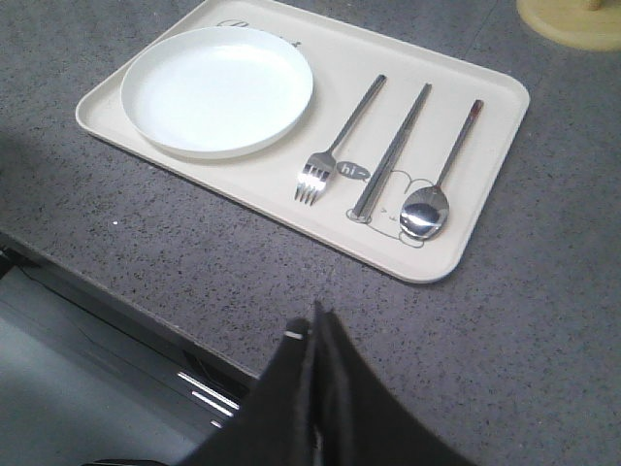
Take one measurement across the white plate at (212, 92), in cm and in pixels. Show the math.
Actual size ≈ 18.4 cm
Edge pixels: (120, 92), (311, 92)
Size in the image = 311 − 120 = 191 px
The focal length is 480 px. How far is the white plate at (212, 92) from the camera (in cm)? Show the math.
Depth = focal length × actual size ÷ size in the image = 480 × 18.4 ÷ 191 = 46.2 cm
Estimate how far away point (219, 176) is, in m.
0.42
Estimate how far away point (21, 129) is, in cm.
45.7
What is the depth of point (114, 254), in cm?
37.7
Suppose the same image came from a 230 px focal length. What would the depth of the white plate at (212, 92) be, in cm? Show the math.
Depth = focal length × actual size ÷ size in the image = 230 × 18.4 ÷ 191 = 22.2 cm
